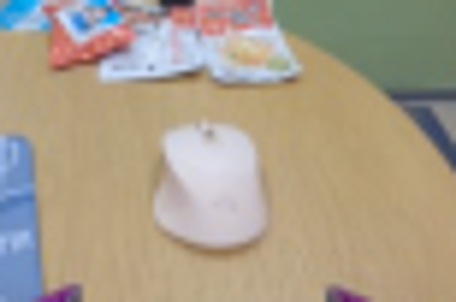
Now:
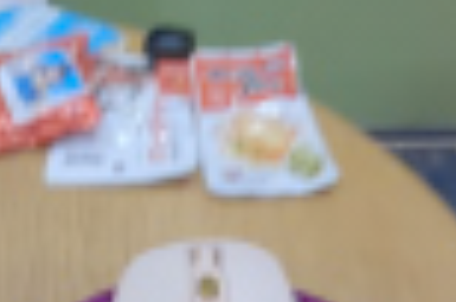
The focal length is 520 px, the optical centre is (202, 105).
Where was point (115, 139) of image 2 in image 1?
[146, 53]
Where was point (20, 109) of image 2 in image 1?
[77, 35]
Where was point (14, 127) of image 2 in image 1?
[75, 47]
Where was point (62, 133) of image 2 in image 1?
[111, 49]
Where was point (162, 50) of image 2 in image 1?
[172, 0]
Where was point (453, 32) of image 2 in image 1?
[419, 1]
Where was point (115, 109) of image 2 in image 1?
[145, 34]
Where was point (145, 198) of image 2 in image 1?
[170, 87]
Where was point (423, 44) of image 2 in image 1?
[393, 12]
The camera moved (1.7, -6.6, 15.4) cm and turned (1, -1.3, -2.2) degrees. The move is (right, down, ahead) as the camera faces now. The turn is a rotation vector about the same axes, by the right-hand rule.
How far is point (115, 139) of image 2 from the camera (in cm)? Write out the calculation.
Same point in image 1: (146, 53)
Lens distortion: small
With the camera's turn undone = (146, 53) rotated by (-1, 1.3, 2.2) degrees = (160, 60)
Parallax in y = 60 − 139 = -79 px
Pixels from centre = 60 − 105 = -45 px
Depth = (focal length × move down − pixels from centre × move ahead) ÷ parallax = (520 × (-6.6) − (-45) × 15.4) ÷ (-79) = (-3432 − (-693)) ÷ (-79) = -2739 ÷ (-79) = 34.7 cm
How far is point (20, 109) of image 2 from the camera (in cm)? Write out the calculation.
Same point in image 1: (77, 35)
Lens distortion: too large to triangulate
Depth by eye ≈ 33.6 cm
